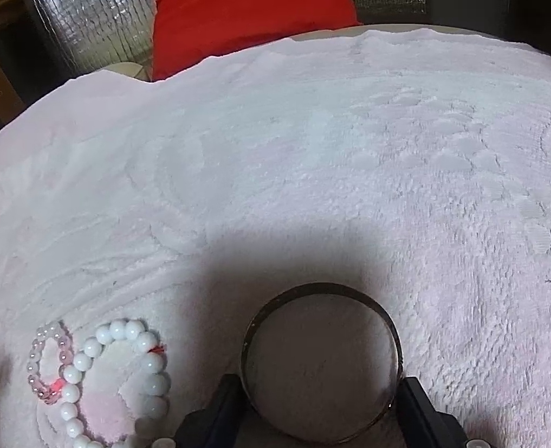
Checking point column 169, row 231 against point column 382, row 211, the one with less depth is point column 382, row 211.
Between point column 492, row 363 and point column 217, row 360, the one that lies farther from the camera is point column 217, row 360.
The photo places point column 94, row 158 at a depth of 32.3 centimeters.
Point column 188, row 302 appears at a camera distance of 14.4 centimeters.
The distance from the camera to point column 125, row 264 comes out to 17.6 centimeters.
